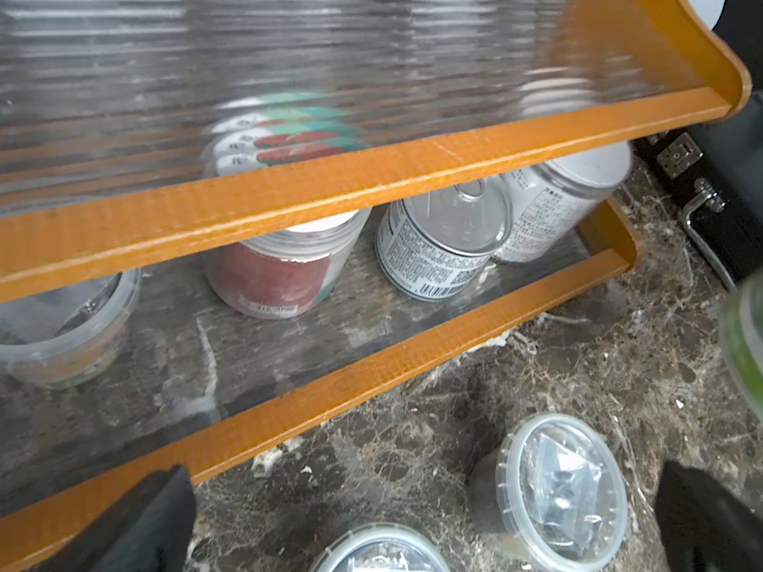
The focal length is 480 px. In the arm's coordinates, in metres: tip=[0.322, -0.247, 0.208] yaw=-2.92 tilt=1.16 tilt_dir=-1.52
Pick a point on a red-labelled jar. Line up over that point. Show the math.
Red-labelled jar: at (273, 274)
Spot straight below the gripper: (287, 563)
Gap right in the image ≈ -0.034 m
Gap up in the image ≈ 0.107 m
Image right, in the arm's axes = (cos(yaw), sin(yaw)) = (cos(-2.92), sin(-2.92)) = (-0.976, -0.220)
Image up, in the arm's axes = (-sin(yaw), cos(yaw)) = (0.220, -0.976)
Move = gap right × image right + gap up × image up = -0.034 × (-0.976, -0.220) + 0.107 × (0.220, -0.976) = (0.057, -0.097) m
Target = tip + move = (0.322, -0.247) + (0.057, -0.097) = (0.379, -0.344) m
Length of the move = √(0.057² + (-0.097)²) = 0.113 m
Lined up to begin with (within 0.02 m)? 0.113 ≥ 0.02, so no
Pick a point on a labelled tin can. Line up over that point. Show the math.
Labelled tin can: at (440, 232)
Spot straight below the gripper: (287, 563)
Gap right in the image ≈ 0.052 m
Gap up in the image ≈ 0.146 m
Image right, in the arm's axes = (cos(yaw), sin(yaw)) = (cos(-2.92), sin(-2.92)) = (-0.976, -0.220)
Image up, in the arm's axes = (-sin(yaw), cos(yaw)) = (0.220, -0.976)
Move = gap right × image right + gap up × image up = 0.052 × (-0.976, -0.220) + 0.146 × (0.220, -0.976) = (-0.019, -0.154) m
Target = tip + move = (0.322, -0.247) + (-0.019, -0.154) = (0.303, -0.401) m
Length of the move = √((-0.019)² + (-0.154)²) = 0.155 m
Lined up to begin with (within 0.02 m)? 0.155 ≥ 0.02, so no
